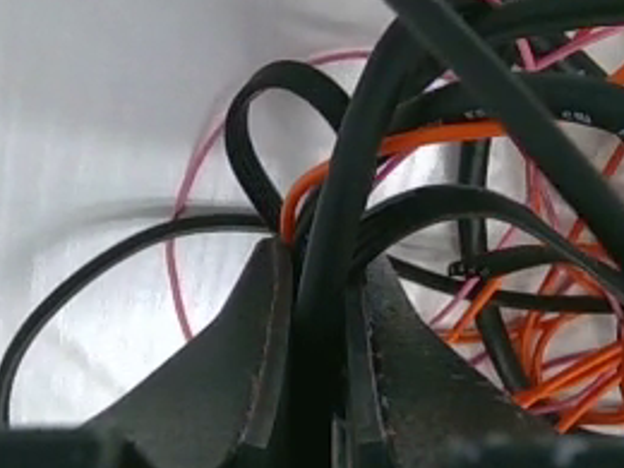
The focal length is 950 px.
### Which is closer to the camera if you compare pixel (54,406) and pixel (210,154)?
The nearer to the camera, of pixel (54,406) and pixel (210,154), is pixel (210,154).

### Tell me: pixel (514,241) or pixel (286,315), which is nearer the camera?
Of pixel (514,241) and pixel (286,315), nearest the camera position is pixel (286,315).

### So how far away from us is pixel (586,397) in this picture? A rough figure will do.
Measured from the camera, pixel (586,397) is 18 centimeters away.

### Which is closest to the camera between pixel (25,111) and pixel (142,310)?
For pixel (25,111) versus pixel (142,310), closer to the camera is pixel (25,111).

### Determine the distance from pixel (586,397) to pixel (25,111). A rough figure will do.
Measured in 3D, the distance from pixel (586,397) to pixel (25,111) is 12 centimeters.

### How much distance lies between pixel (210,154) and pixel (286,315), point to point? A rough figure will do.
A straight line from pixel (210,154) to pixel (286,315) would be 7 centimeters long.

